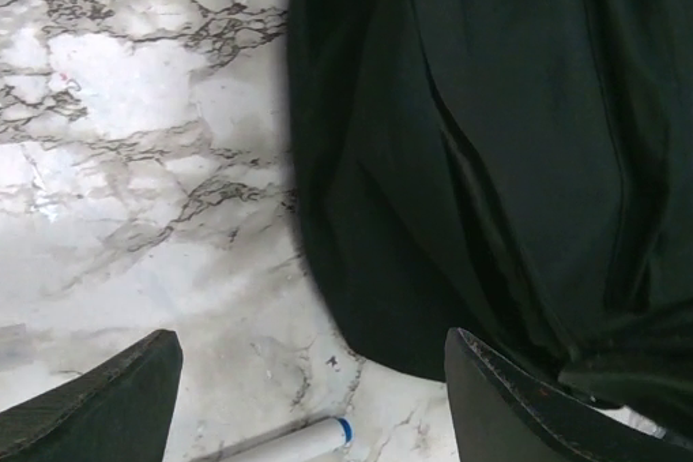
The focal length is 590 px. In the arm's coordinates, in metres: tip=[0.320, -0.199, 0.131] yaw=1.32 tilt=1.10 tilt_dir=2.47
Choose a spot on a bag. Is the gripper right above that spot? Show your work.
Bag: at (519, 139)
Going straight down, the gripper lands at: (139, 332)
Offset right in the image ≈ 0.192 m
Offset up in the image ≈ 0.104 m
Image right, in the arm's axes = (cos(yaw), sin(yaw)) = (cos(1.32), sin(1.32)) = (0.248, 0.969)
Image up, in the arm's axes = (-sin(yaw), cos(yaw)) = (-0.969, 0.248)
Move = offset right × image right + offset up × image up = 0.192 × (0.248, 0.969) + 0.104 × (-0.969, 0.248) = (-0.053, 0.212) m
New position = tip + move = (0.320, -0.199) + (-0.053, 0.212) = (0.267, 0.013) m
Distance to move = √((-0.053)² + 0.212²) = 0.219 m
Lined up (within 0.02 m)? 0.219 ≥ 0.02, so no
